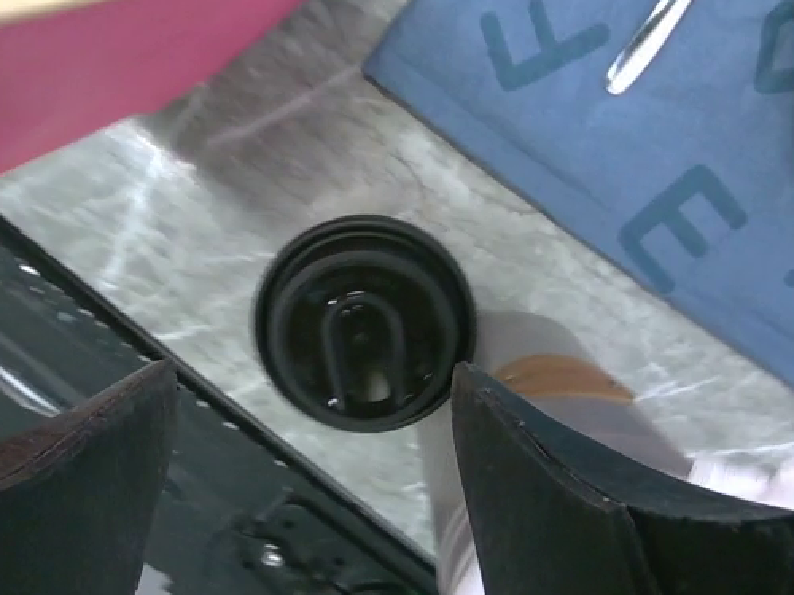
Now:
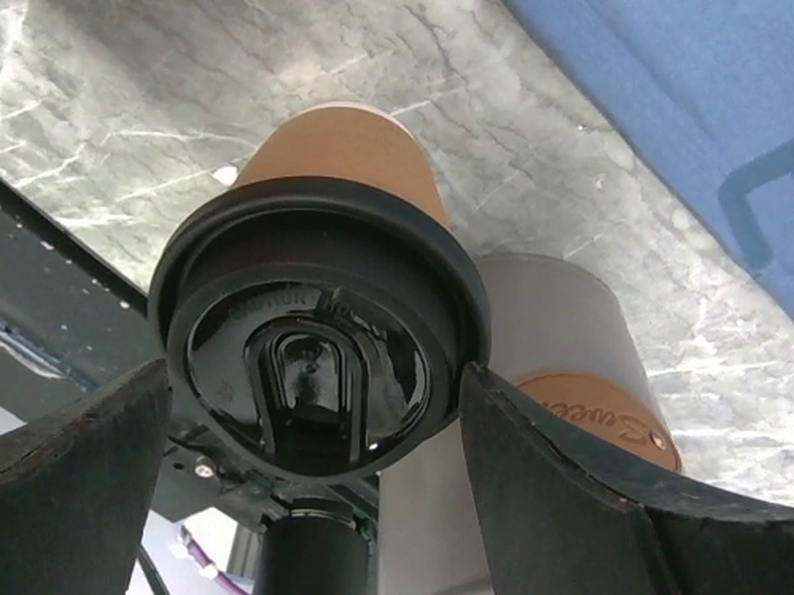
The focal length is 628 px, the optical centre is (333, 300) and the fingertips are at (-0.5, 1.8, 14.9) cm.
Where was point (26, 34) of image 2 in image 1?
[146, 202]
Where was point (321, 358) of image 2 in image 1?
[370, 326]
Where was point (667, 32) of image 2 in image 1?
[550, 144]
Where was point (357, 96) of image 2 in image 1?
[365, 211]
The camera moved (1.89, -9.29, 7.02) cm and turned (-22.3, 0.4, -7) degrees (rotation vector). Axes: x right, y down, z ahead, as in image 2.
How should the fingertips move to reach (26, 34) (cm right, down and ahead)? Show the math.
Same point in image 1: (146, 202)
Lens distortion: small
Without the rotation = (146, 202) rotated by (22.3, -0.4, 7) degrees = (142, -108)
Disparity in y = -108 − 34 = -142 px
Pixels from centre = -108 − 300 = -408 px
Depth = (focal length × move down − pixels from centre × move ahead) / disparity = (628 × (-9.29) − (-408) × 7.02) / (-142) = (-5834.12 − (-2864.16)) / (-142) = -2969.96 / (-142) = 20.9 cm
Right of the camera ≈ -10.4 cm
Down from the camera ≈ -9.0 cm
Offset = (right, down, depth) − fingertips = (-10.4, -9.0, 20.9) − (-0.5, 1.8, 14.9) = (-9.9, -10.8, 6.0) cm
Between the fingers? no
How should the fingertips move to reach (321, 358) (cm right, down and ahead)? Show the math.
Same point in image 1: (370, 326)
Lens distortion: small
Without the rotation = (370, 326) rotated by (22.3, -0.4, 7) degrees = (380, 78)
Disparity in y = 78 − 358 = -280 px
Pixels from centre = 78 − 300 = -222 px
Depth = (focal length × move down − pixels from centre × move ahead) / disparity = (628 × (-9.29) − (-222) × 7.02) / (-280) = (-5834.12 − (-1558.44)) / (-280) = -4275.68 / (-280) = 15.3 cm
Right of the camera = (x − centre x) × depth / focal length = (321 − 333) × 15.3 / 628 = -0.3 cm
Down from the camera = (y − centre y) × depth / focal length = (358 − 300) × 15.3 / 628 = 1.4 cm
Offset = (right, down, depth) − fingertips = (-0.3, 1.4, 15.3) − (-0.5, 1.8, 14.9) = (0.2, -0.4, 0.4) cm
Between the fingers? maybe
